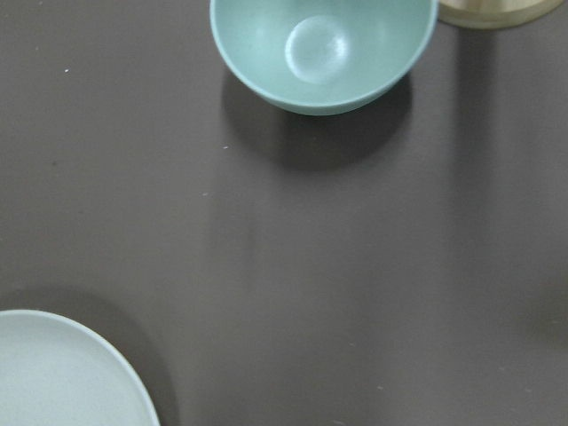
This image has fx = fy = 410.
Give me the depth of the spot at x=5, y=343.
approx. 28.1 cm
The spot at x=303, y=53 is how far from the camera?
approx. 29.1 cm
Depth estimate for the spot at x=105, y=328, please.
approx. 28.5 cm
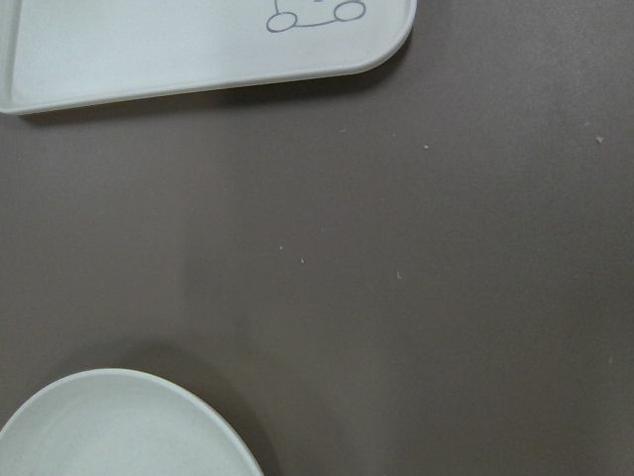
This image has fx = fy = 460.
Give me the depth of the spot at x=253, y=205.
approx. 26.5 cm
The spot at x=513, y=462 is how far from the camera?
approx. 20.9 cm
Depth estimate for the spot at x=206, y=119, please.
approx. 28.2 cm
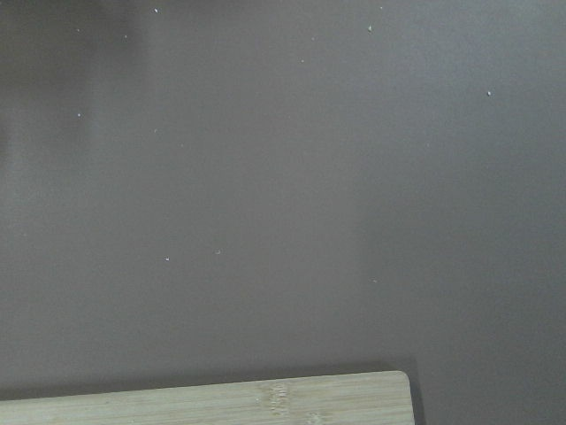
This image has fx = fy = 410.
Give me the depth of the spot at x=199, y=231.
approx. 30.2 cm
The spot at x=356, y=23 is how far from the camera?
approx. 35.7 cm
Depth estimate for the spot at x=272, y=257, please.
approx. 30.0 cm
